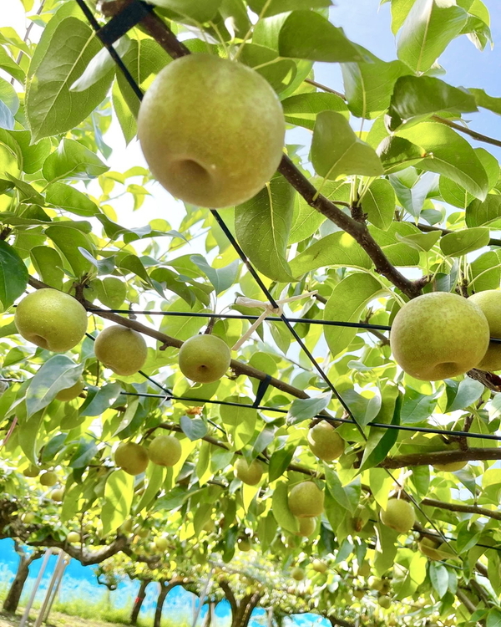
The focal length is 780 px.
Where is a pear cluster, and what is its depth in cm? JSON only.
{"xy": [447, 334], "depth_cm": 69.2}
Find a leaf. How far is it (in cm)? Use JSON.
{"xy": [60, 79], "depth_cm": 64.9}
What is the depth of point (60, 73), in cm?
64.6
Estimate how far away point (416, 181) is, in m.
0.968
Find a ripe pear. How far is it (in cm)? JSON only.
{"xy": [211, 131], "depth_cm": 50.8}
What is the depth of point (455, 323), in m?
0.697
